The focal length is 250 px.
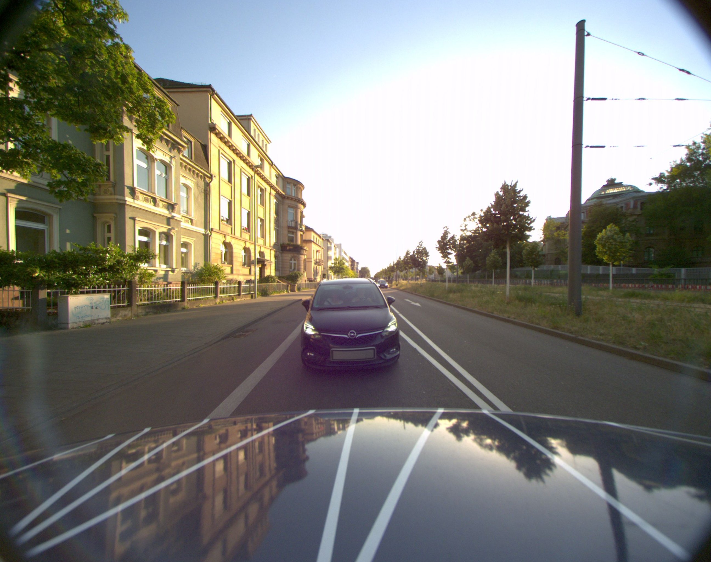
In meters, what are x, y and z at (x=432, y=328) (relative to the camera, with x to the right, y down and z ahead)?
(2.54, 1.48, 8.39)

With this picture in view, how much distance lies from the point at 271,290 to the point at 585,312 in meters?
22.4

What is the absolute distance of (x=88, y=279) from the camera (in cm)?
751

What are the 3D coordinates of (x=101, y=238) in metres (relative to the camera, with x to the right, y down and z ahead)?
(-11.67, -2.06, 11.40)

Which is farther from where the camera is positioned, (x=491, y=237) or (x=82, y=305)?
(x=491, y=237)

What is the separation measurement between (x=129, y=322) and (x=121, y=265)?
2.25 m

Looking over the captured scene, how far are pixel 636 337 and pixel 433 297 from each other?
12.5 metres

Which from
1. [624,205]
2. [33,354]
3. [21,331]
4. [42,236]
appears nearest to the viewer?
[33,354]

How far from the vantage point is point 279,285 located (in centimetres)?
2747

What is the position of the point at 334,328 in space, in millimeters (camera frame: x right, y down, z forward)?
(-371, 755, 4210)

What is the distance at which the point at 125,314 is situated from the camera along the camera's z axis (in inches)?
357

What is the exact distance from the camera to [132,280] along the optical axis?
10838 millimetres

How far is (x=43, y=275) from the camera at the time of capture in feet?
22.5

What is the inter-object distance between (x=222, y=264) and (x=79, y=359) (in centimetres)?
1792

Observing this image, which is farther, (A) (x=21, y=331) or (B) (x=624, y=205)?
(B) (x=624, y=205)

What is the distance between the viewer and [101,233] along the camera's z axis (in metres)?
11.4

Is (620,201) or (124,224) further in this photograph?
(620,201)

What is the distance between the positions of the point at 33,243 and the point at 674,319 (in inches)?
900

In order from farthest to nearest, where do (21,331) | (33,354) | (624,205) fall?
1. (624,205)
2. (21,331)
3. (33,354)

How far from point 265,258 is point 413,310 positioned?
22491 millimetres

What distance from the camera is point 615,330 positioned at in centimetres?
657

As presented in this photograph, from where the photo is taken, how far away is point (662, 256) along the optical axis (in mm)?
42383

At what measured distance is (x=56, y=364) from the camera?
4945mm
